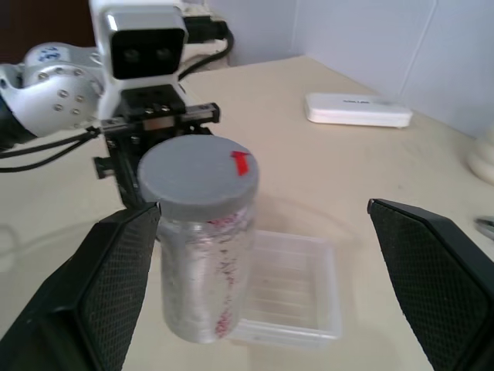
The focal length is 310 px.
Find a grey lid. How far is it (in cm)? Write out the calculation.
Pixel: (189, 173)
Endpoints: (138, 178), (258, 178)
Apparent span = 258 - 138 = 120 px
Actual span ~ 4.9 cm
Depth = focal length * actual span / apparent span = 310 * 4.9 / 120 = 12.7 cm
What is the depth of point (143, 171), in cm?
12.4
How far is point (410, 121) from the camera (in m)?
0.621
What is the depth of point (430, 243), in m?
0.071
